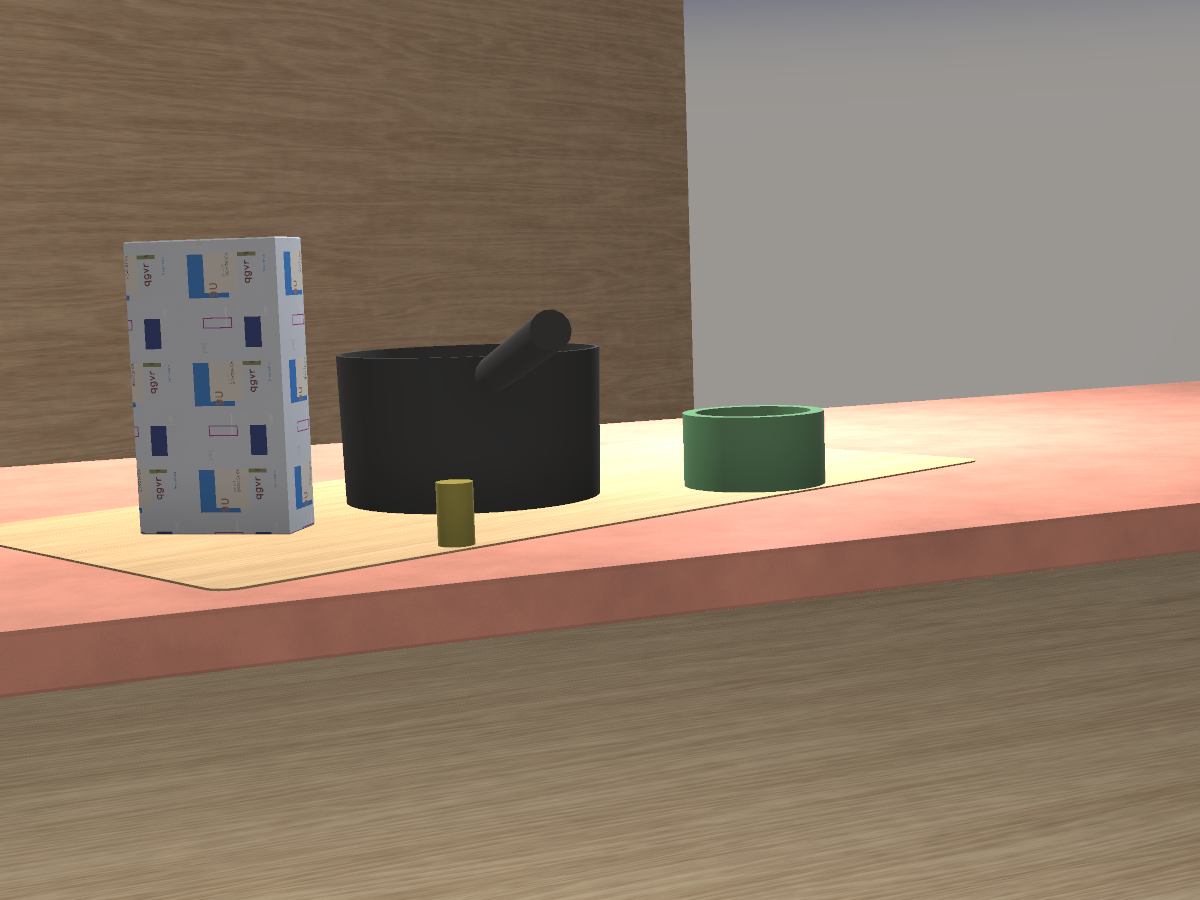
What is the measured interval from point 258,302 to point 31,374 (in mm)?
3568

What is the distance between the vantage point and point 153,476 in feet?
3.35

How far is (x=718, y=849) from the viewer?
8.881 ft

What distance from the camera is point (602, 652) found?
410.1 cm

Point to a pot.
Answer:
(473, 421)

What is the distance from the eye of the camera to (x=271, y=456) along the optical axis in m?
1.00

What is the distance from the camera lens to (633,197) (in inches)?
243.79

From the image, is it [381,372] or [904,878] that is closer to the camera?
[381,372]

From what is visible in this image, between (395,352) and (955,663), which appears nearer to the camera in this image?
(395,352)

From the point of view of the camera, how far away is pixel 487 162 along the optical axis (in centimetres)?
560.2

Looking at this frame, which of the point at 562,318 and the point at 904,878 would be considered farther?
the point at 904,878

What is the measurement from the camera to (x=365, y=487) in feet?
3.60

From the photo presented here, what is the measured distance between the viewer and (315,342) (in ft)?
16.63

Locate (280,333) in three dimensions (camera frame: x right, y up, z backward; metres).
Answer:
(-0.180, 0.066, -0.997)

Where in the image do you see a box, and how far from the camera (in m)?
(219, 385), 1.007 m

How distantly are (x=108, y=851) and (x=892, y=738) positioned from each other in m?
1.42

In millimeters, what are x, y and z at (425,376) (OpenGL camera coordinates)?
(-105, 44, -1062)

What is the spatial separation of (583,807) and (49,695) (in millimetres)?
1487

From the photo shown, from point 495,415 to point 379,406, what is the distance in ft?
0.24
